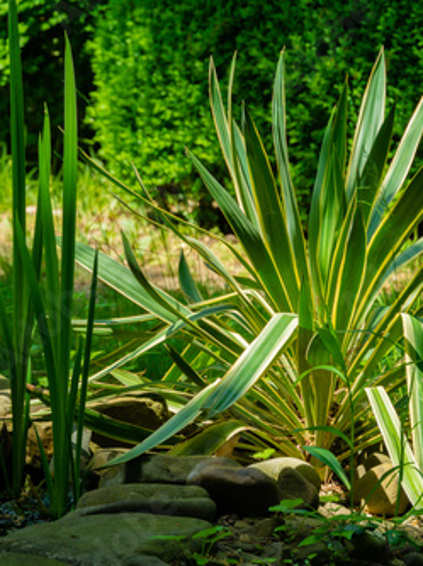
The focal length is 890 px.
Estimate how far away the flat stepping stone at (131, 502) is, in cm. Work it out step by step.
Opposite edges: (78, 499), (214, 503)
Actual size ≈ 31.7 cm
Size in the image = √((214 - 78)² + (503 - 499)²) = 136 px
Depth = focal length × actual size / size in the image = 890 × 31.7 / 136 = 207.4 cm
